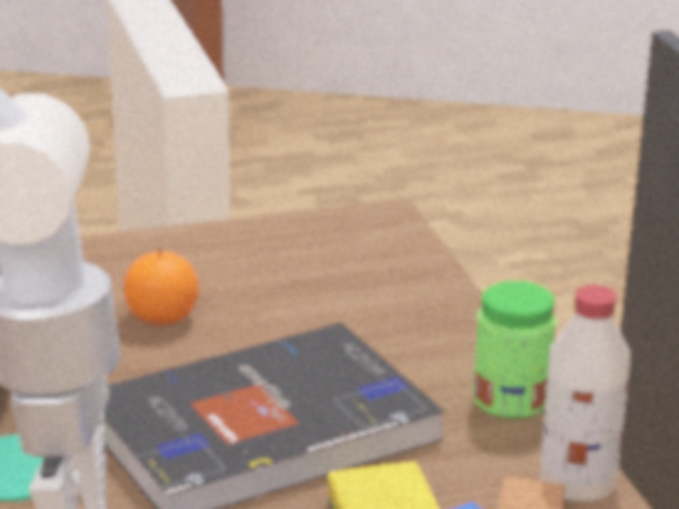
Estimate how far from the lens point (603, 431) is.
Answer:
Approx. 1.28 m
Find which of point (322, 270) and the jar seen at (514, 349) lies farther from the camera.
Answer:
Point (322, 270)
Depth estimate for point (164, 406), please.
Answer:
Approx. 1.37 m
